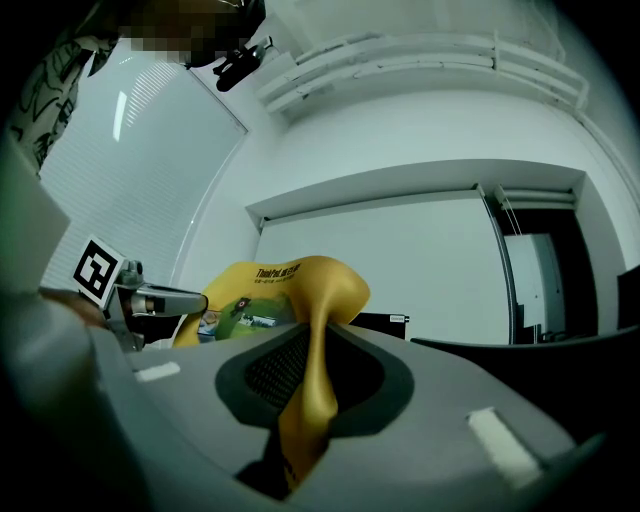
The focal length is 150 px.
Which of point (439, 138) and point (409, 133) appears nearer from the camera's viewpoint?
point (439, 138)

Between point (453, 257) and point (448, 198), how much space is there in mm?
280

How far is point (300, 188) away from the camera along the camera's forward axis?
0.737 m

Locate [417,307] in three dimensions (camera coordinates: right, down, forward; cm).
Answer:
(35.0, 19.9, 46.5)

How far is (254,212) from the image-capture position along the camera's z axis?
0.974 meters

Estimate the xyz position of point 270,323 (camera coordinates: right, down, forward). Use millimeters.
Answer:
(-53, 78, 151)

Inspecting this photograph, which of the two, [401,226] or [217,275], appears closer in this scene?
[401,226]

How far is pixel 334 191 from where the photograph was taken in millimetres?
723

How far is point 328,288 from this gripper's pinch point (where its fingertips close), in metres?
0.032

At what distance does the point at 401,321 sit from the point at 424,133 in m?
0.857

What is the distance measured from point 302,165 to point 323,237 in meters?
0.469

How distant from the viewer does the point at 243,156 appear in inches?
35.68

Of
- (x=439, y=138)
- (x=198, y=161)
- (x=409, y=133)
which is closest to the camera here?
(x=439, y=138)

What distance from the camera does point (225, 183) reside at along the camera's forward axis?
79.9cm

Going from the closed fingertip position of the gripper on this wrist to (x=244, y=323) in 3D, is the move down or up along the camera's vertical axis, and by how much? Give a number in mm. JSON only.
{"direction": "down", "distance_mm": 31}

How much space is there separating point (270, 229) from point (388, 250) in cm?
71.8

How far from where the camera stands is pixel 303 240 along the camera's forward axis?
0.797m

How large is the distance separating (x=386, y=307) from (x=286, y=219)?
73.3 centimetres

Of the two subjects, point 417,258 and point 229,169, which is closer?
point 417,258

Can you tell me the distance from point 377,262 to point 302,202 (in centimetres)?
51.8

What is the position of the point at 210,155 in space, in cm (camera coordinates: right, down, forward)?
(-66.4, -58.9, 71.3)

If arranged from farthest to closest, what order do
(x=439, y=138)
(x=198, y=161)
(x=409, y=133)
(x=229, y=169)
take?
(x=229, y=169), (x=198, y=161), (x=409, y=133), (x=439, y=138)

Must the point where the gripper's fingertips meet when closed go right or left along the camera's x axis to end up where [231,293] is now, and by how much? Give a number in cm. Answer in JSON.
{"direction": "left", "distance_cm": 11.6}

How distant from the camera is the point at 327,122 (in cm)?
97.8

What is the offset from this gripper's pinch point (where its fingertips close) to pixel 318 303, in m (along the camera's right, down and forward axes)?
(0.006, -0.012, 0.009)

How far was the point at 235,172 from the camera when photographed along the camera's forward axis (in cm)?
85.8

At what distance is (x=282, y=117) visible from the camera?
126.9 cm
